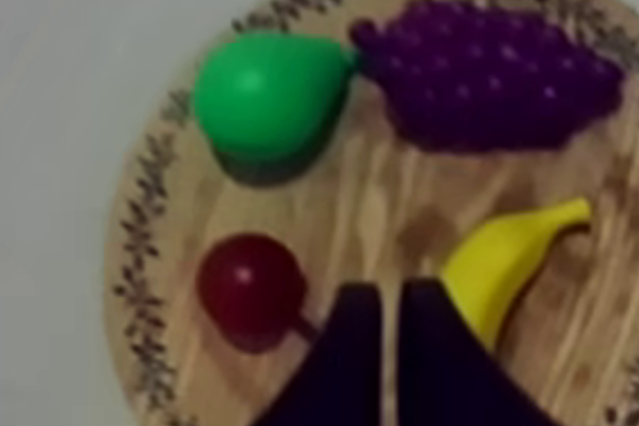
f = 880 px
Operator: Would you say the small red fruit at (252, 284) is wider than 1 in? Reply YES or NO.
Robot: YES
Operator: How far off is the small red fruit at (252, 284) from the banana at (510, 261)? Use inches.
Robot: I'd say 4.7 in.
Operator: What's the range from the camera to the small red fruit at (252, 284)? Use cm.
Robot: It's roughly 40.3 cm from the lens.
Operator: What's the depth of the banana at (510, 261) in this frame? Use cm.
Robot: 38.7 cm.
